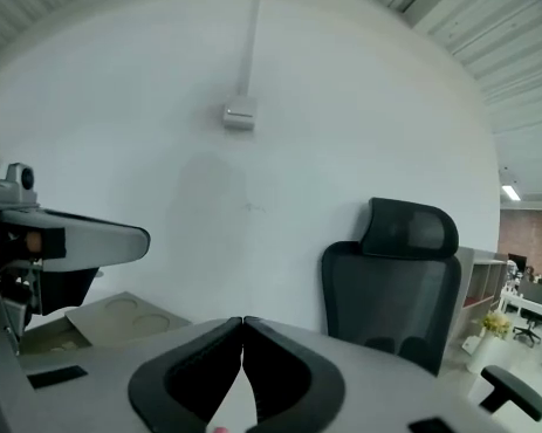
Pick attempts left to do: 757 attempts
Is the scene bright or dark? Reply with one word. Bright
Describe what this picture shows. A wide-angle view of an office-like room with a black mesh chair in front of a white wall, a grey surface below with black gripper fingers over it, and part of a robot at the left.
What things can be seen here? A black mesh chair, a white wall with a small white box on it, black gripper fingers, a grey surface, part of a robot, flowers and some desks in the background.
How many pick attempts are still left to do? There are 757 attempts left to do.
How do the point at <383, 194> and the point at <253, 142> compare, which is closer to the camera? point at <253, 142>
